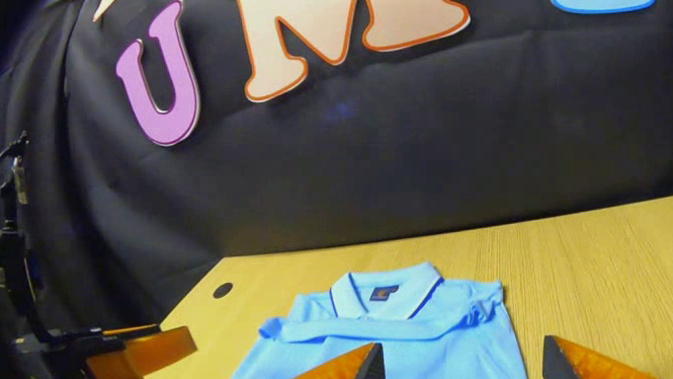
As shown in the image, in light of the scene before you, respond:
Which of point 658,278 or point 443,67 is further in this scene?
point 443,67

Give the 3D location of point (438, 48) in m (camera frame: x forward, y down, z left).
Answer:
(0.388, -0.220, -0.121)

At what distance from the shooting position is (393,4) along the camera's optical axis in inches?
15.16

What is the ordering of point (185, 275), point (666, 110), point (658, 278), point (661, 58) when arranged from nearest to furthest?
point (658, 278), point (661, 58), point (666, 110), point (185, 275)

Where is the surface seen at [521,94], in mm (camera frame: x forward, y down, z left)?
(368, -152, -237)

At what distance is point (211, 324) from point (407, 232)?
1.327ft

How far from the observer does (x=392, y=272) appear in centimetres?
45.3

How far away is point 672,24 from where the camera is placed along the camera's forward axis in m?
0.220

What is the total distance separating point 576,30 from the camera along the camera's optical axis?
302 millimetres

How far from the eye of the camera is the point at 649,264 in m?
0.227

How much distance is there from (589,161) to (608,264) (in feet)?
0.618

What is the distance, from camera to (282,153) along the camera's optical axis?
53.5 cm

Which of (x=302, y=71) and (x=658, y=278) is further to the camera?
(x=302, y=71)

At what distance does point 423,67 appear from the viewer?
404 millimetres

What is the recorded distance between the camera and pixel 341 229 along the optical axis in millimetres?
571

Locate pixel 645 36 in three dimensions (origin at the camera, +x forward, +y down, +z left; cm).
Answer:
(25.4, -27.2, -39.8)

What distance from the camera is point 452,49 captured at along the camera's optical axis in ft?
1.253

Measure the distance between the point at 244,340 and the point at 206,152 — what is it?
37.2 cm

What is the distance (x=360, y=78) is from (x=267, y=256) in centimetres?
44.5

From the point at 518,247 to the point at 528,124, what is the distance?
200 millimetres

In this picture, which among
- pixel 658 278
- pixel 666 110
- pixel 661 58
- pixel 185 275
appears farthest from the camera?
pixel 185 275

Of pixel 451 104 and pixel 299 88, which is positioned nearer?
pixel 451 104

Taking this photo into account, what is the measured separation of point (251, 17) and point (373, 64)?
23.9 centimetres
